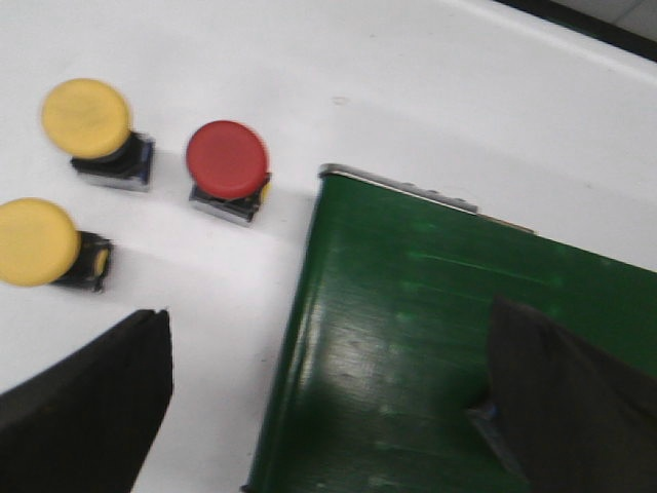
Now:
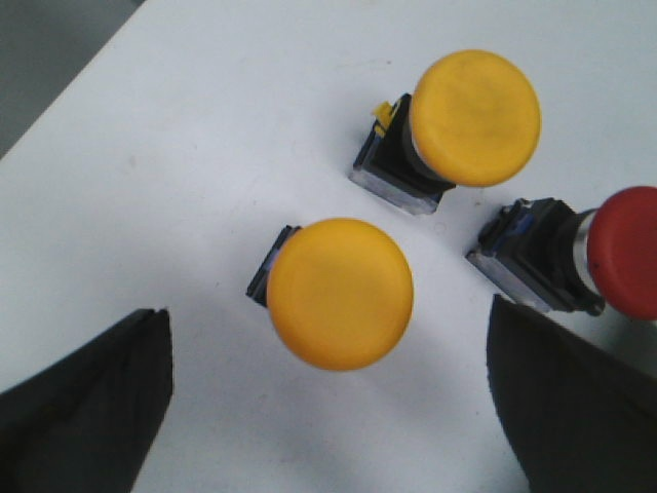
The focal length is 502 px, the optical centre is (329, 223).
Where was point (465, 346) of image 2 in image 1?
[213, 267]
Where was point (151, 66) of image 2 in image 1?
out of view
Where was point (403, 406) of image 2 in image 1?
[178, 322]
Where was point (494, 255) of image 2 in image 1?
[196, 198]
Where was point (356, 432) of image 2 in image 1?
hidden
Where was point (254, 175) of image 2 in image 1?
hidden
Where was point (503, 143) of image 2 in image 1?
[103, 126]
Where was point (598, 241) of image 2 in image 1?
[189, 163]
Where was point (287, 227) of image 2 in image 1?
hidden
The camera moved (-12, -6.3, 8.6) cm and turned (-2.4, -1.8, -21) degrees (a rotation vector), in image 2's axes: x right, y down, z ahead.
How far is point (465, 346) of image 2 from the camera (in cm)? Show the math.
Same point in image 1: (213, 267)
Lens distortion: small
With the camera's turn undone = (213, 267) rotated by (2.4, 1.8, 21) degrees = (225, 205)
Shift in x = 225 - 465 = -240 px
Pixels from centre = 225 - 329 = -104 px
Depth = (focal length * move right - pixels from centre * move ahead) / shift = (502 * (-12) - (-104) * 8.6) / (-240) = (-6024 - (-894.4)) / (-240) = -5129.6 / (-240) = 21.4 cm
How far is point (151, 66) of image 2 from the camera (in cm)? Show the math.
Same point in image 1: out of view, so can't triangulate
Depth ≈ 19.9 cm
